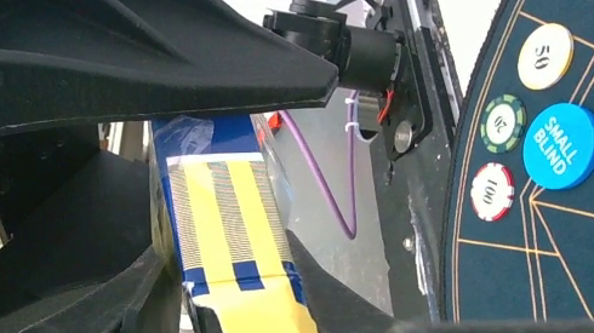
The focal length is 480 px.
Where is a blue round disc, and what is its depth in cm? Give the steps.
Position in the image: (563, 141)
Edge pixels: (563, 103), (563, 188)
Apparent size = 188 − 103 = 85 px
True size ≈ 5.0 cm
Distance = focal length × true size ÷ apparent size = 480 × 5.0 ÷ 85 = 28.2 cm
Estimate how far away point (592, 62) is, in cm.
26.2
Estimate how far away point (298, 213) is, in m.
0.771
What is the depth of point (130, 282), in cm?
9.9
